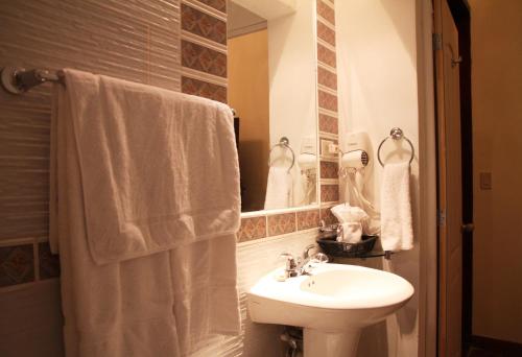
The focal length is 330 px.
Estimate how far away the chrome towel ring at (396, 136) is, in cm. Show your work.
Opposite edges: (398, 127), (382, 166)
True size: about 19.0 cm
Apparent size = sqrt((398 - 382)^2 + (166 - 127)^2) = 42 px
Distance = focal length * true size / apparent size = 330 * 19.0 / 42 = 149.3 cm
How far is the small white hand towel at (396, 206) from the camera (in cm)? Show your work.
Opposite edges: (392, 162), (397, 251)
True size: about 38.5 cm
Apparent size = sqrt((397 - 392)^2 + (251 - 162)^2) = 89 px
Distance = focal length * true size / apparent size = 330 * 38.5 / 89 = 142.8 cm
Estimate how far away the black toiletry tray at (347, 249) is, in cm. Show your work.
Opposite edges: (316, 242), (376, 243)
True size: about 25.7 cm
Apparent size = sqrt((376 - 316)^2 + (243 - 242)^2) = 60 px
Distance = focal length * true size / apparent size = 330 * 25.7 / 60 = 141.3 cm
